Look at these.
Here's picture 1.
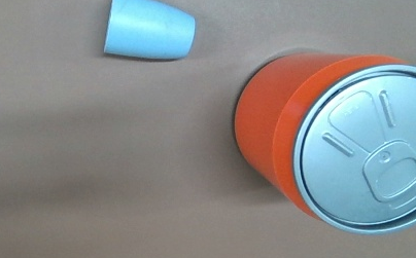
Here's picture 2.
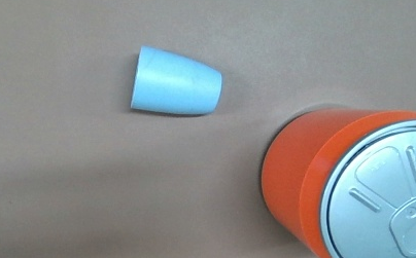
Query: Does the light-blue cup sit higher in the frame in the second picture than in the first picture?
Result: No
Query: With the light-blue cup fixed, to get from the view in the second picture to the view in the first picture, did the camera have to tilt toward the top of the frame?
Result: No
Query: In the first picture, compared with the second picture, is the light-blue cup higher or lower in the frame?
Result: Higher
